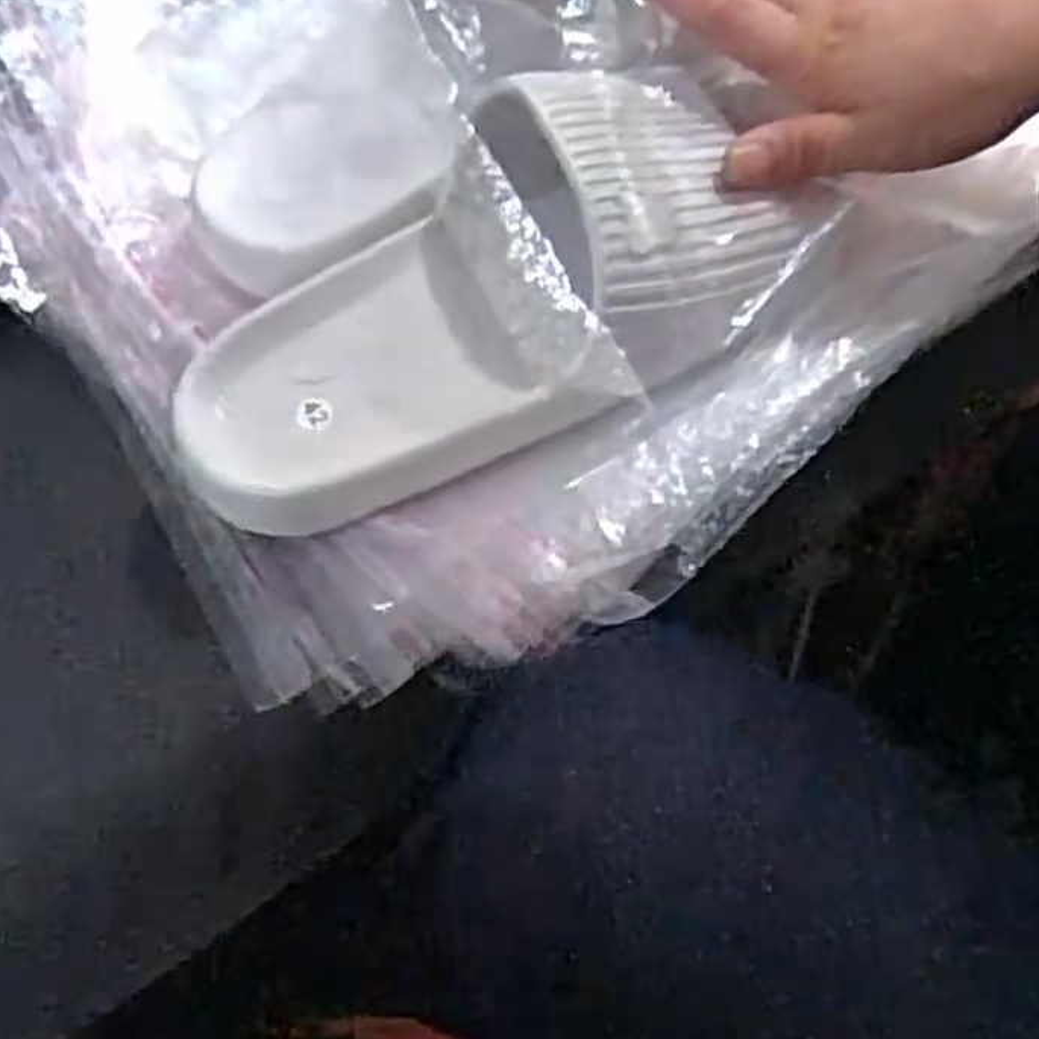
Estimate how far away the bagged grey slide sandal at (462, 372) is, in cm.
37.3
